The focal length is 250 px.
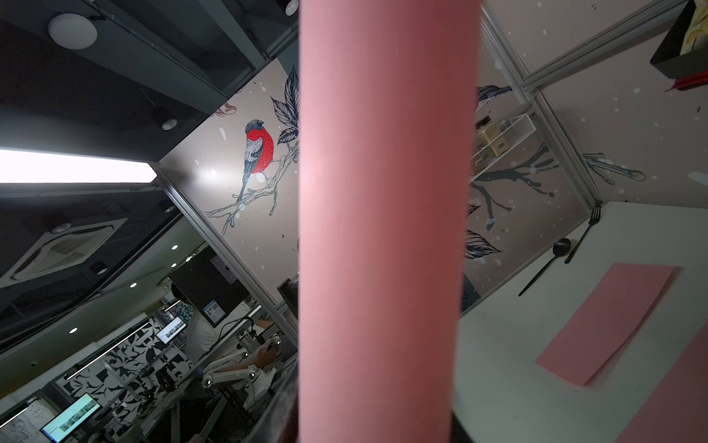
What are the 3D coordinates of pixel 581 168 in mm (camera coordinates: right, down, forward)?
(717, -155, 793)

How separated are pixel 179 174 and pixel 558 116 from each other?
1181 mm

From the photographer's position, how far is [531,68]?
2.379ft

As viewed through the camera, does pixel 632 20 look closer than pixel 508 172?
Yes

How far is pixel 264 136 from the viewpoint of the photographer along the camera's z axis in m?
0.799

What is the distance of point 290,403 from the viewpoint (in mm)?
77

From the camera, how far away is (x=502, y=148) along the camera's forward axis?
2.302ft

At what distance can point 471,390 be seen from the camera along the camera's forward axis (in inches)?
23.17

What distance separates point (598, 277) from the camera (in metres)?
0.590

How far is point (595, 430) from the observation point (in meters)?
0.400

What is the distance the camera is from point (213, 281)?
93.1 cm

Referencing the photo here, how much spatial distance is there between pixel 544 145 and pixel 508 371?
0.649 metres

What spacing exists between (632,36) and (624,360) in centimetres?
55.8

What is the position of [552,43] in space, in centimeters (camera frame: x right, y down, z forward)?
(50.2, -41.9, 63.4)

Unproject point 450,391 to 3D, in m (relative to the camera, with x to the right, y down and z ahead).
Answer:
(0.024, 0.039, 0.063)

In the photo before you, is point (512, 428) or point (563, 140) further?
point (563, 140)

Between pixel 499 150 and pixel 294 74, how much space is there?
63.6 cm

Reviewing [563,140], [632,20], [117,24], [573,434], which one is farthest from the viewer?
[117,24]

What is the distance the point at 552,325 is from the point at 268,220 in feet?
2.652

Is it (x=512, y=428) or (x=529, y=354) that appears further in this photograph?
(x=529, y=354)

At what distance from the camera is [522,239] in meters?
0.855

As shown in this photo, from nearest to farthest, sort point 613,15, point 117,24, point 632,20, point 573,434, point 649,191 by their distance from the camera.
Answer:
1. point 573,434
2. point 632,20
3. point 613,15
4. point 649,191
5. point 117,24

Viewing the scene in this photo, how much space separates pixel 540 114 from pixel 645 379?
0.662m
